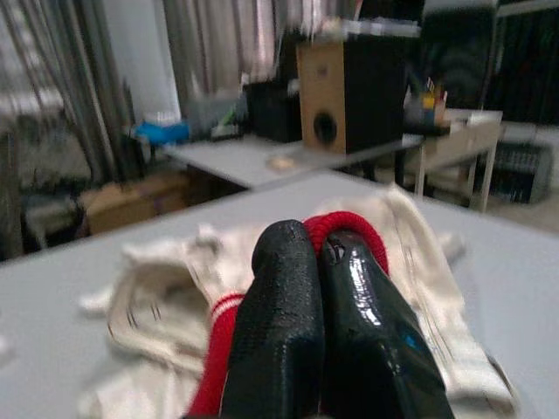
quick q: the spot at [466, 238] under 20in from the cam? No.
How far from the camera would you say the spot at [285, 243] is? Estimated at 80mm.
